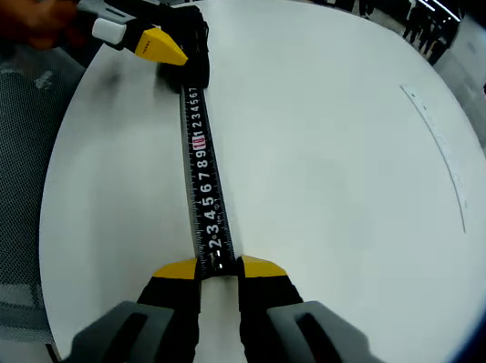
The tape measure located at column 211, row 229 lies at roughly 4.7in from the camera.
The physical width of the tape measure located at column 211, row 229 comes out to 0.9in.
